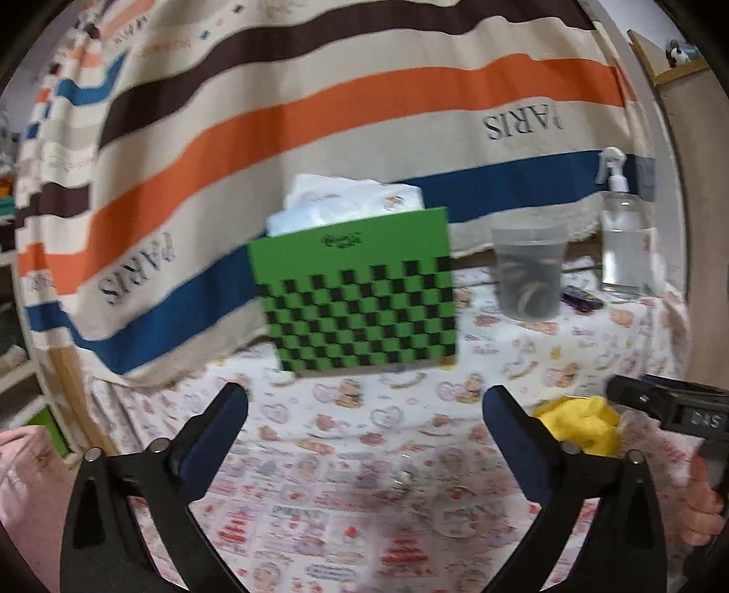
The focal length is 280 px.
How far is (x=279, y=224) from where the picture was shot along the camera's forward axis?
258 mm

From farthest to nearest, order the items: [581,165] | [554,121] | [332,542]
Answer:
[581,165] → [554,121] → [332,542]

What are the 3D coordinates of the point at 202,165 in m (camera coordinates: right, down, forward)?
(-0.168, -0.146, 0.233)

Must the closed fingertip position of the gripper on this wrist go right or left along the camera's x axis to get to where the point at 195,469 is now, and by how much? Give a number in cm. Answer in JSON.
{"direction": "left", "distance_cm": 4.9}

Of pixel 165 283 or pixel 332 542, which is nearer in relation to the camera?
pixel 332 542

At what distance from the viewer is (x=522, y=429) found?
73mm

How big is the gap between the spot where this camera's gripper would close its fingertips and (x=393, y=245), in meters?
0.123

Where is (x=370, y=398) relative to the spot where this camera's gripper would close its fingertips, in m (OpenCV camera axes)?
(0.008, 0.066, 0.157)

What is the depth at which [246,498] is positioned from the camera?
247mm

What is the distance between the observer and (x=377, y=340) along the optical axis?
0.246 metres

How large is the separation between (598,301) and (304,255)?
34.3 centimetres

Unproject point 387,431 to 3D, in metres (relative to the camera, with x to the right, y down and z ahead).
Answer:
(0.028, 0.146, 0.298)

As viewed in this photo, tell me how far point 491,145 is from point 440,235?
203mm

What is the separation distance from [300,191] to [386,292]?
0.563 ft

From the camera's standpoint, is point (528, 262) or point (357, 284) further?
point (528, 262)

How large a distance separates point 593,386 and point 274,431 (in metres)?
0.417

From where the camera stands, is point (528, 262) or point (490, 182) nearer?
point (528, 262)

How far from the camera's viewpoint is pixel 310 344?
0.835 feet

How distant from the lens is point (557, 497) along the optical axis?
4.5cm

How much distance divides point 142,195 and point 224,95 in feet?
0.485

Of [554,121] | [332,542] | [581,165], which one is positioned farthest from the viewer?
[581,165]

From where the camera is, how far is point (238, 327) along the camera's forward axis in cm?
31.3

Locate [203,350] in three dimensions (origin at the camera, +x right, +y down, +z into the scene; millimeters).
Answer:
(-194, 56, 300)

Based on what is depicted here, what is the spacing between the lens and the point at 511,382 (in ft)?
0.887

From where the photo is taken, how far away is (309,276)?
0.767 ft

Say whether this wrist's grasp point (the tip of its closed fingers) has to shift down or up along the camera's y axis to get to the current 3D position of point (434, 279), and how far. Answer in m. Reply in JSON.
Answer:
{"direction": "up", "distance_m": 0.055}

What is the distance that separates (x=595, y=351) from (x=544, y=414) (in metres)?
0.098
